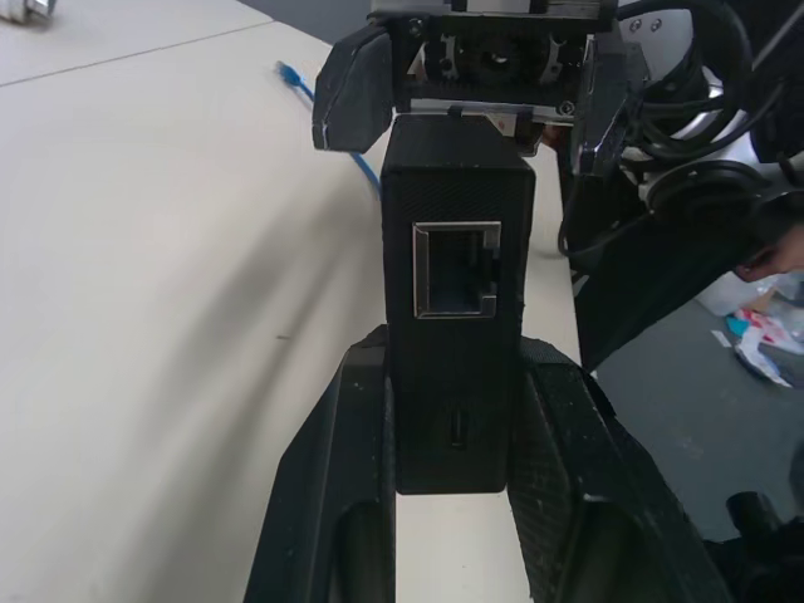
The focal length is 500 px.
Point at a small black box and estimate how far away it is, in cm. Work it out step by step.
Position in the image: (459, 185)
Opposite edges: (386, 304), (523, 304)
Apparent size = 523 - 386 = 137 px
Physical size ≈ 2.1 cm
Distance from the camera = focal length · physical size / apparent size = 500 · 2.1 / 137 = 7.7 cm
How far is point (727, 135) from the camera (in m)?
0.274
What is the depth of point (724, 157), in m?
0.296
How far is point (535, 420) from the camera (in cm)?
7.2
